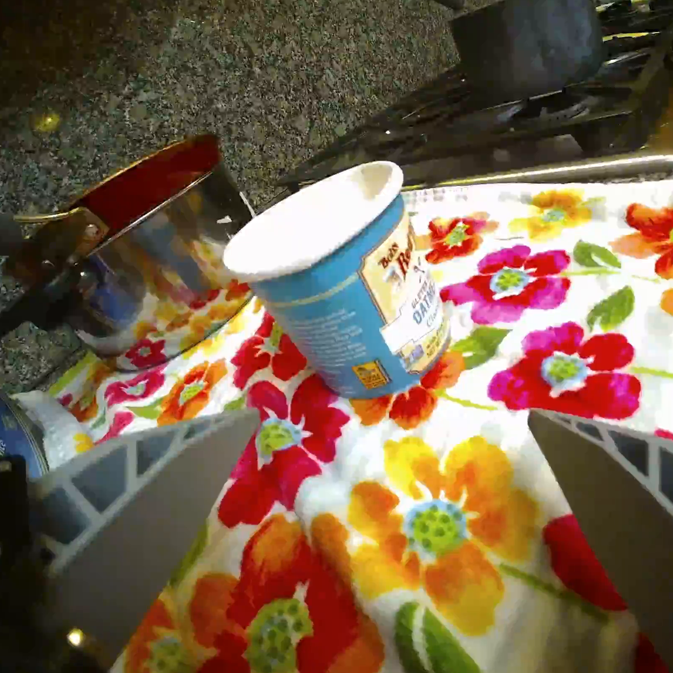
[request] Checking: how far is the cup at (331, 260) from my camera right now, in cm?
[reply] 14.2 centimetres.
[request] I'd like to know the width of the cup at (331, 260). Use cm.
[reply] 6.8 centimetres.
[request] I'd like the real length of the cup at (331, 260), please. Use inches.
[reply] 4.3 inches.
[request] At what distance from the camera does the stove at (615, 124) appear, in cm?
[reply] 27.5 centimetres.
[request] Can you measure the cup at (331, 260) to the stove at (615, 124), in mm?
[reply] 252 millimetres.
